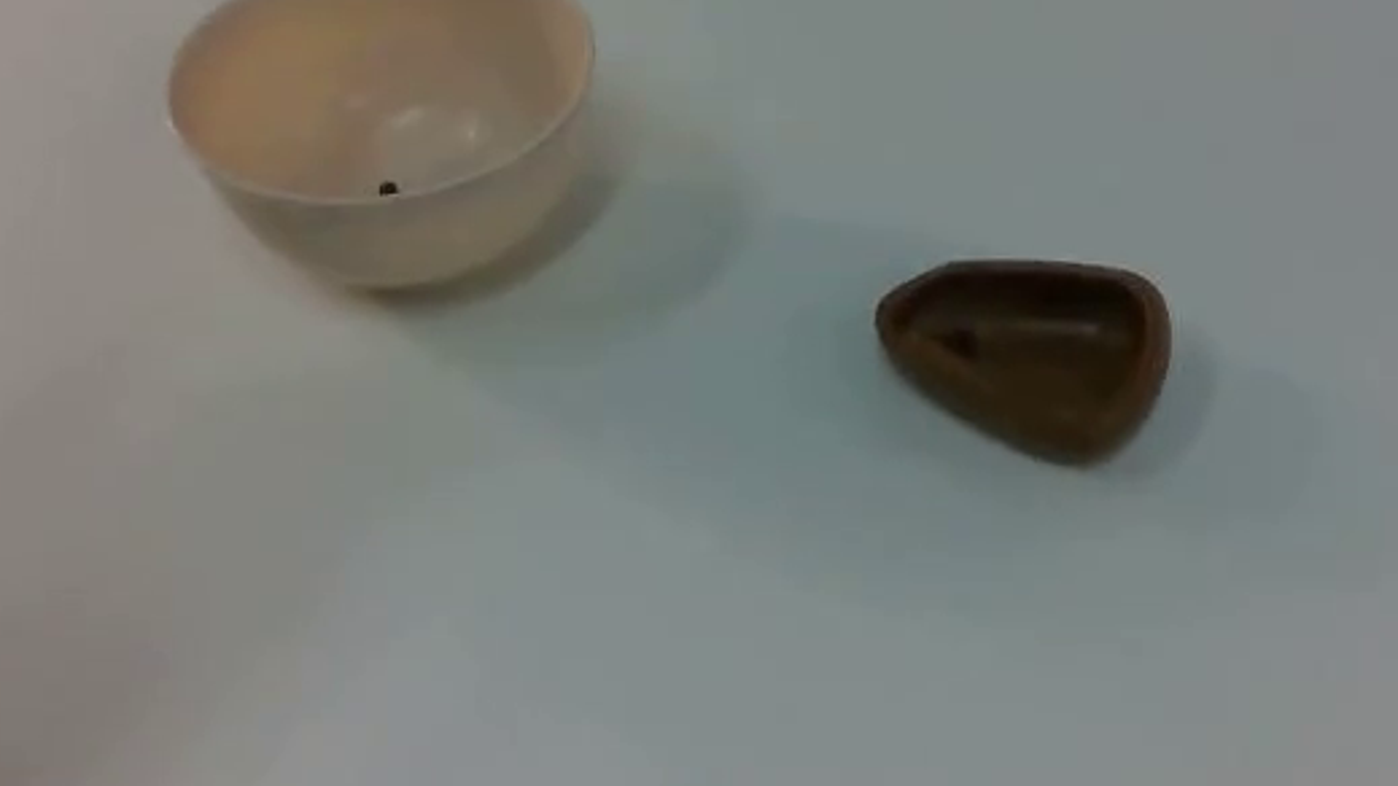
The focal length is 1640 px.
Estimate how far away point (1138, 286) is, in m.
0.541
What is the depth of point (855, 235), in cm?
60.2
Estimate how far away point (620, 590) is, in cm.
49.9
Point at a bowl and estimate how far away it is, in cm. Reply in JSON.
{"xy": [375, 100], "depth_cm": 63.3}
